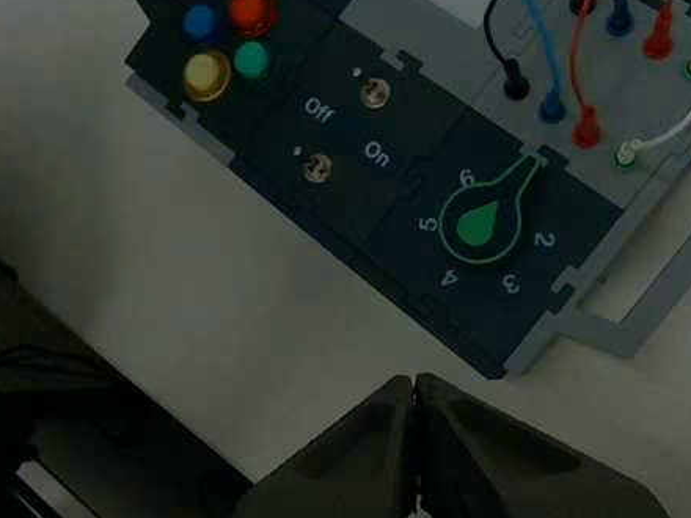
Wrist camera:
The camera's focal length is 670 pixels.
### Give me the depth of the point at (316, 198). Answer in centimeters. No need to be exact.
around 39 cm

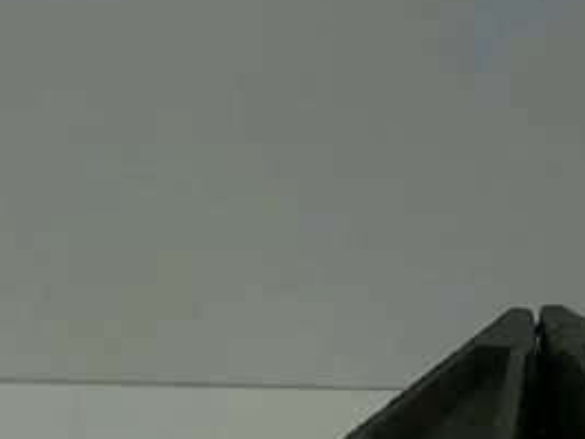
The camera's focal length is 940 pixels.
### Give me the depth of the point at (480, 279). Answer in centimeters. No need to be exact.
around 52 cm

